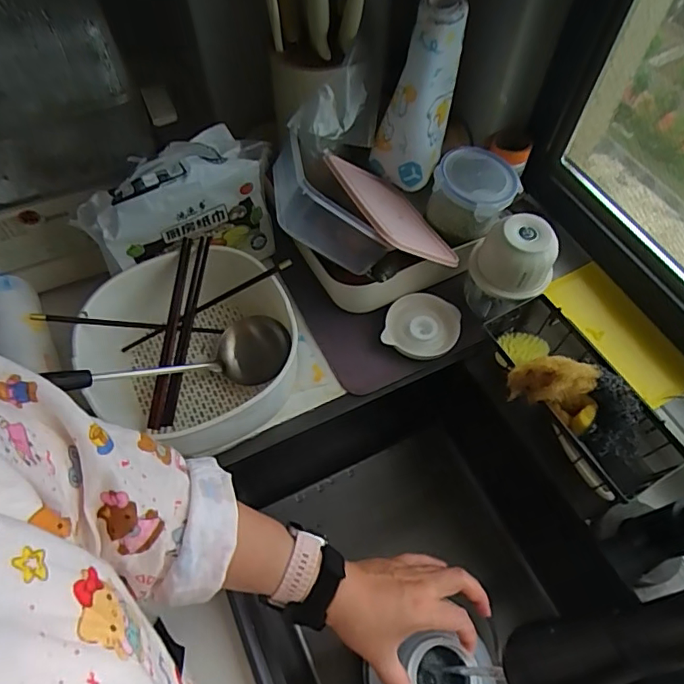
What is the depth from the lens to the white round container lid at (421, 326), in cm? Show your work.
Edge pixels: (380, 334), (460, 334)
Physical size across the line of sight ≈ 10.5 cm
Size in the image = 460 − 380 = 80 px
Focal length ≈ 510 px
Depth = focal length × physical size / size in the image = 510 × 10.5 / 80 = 66.9 cm
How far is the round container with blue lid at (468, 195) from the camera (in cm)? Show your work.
Edge pixels: (496, 155), (435, 229)
Physical size across the line of sight ≈ 12.4 cm
Size in the image = √((496 − 435)² + (229 − 155)²) = 96 px
Depth = focal length × physical size / size in the image = 510 × 12.4 / 96 = 65.9 cm
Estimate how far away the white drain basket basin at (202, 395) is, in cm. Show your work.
Edge pixels: (71, 350), (298, 350)
Physical size across the line of sight ≈ 26.8 cm
Size in the image = 298 − 71 = 227 px
Depth = focal length × physical size / size in the image = 510 × 26.8 / 227 = 60.2 cm
